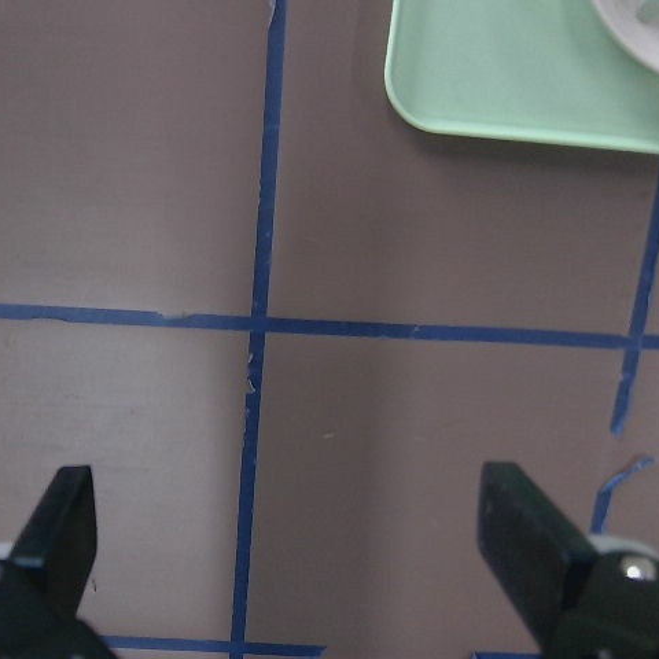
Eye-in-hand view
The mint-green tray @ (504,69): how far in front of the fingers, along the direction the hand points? about 9.8 in
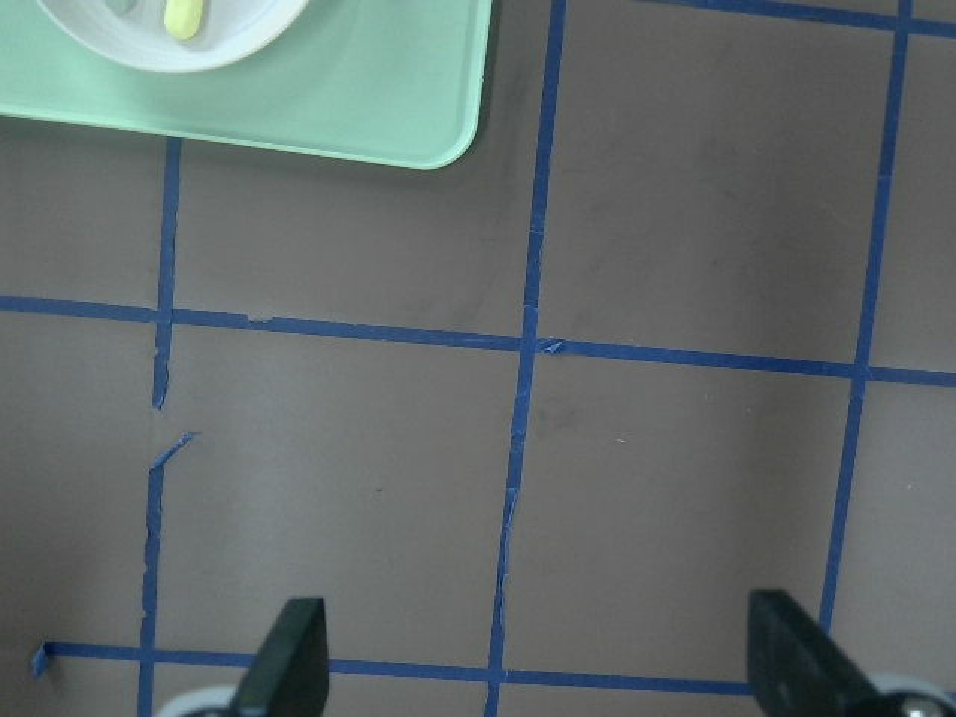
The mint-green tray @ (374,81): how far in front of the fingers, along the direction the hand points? about 12.3 in
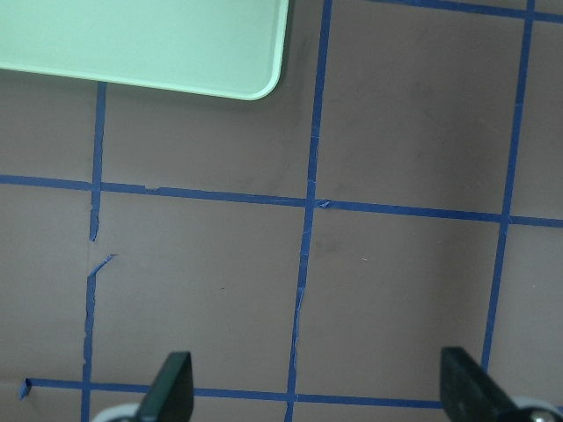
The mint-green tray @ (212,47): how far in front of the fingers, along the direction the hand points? about 12.3 in
